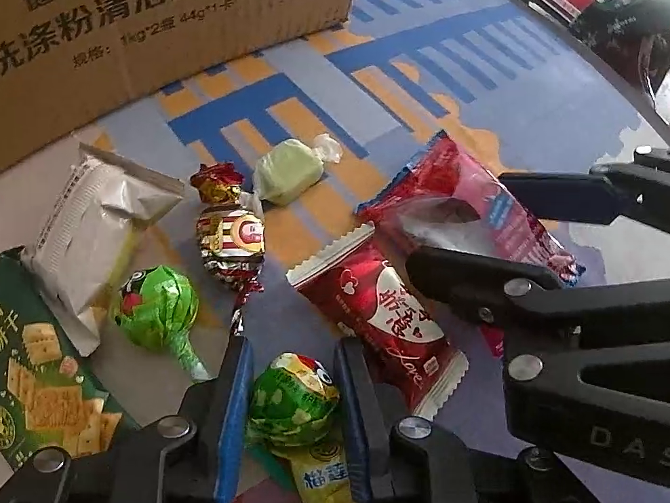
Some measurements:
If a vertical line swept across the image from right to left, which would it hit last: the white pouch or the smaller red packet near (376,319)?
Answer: The white pouch.
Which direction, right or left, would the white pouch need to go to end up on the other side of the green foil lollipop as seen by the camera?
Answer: Right.
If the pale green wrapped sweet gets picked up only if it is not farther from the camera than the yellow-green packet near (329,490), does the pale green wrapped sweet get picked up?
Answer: No.
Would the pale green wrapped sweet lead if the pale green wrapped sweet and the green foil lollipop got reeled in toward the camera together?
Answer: No.
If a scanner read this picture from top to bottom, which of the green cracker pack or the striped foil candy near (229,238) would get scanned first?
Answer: The striped foil candy.
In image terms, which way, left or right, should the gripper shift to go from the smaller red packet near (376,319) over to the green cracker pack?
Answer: Left.
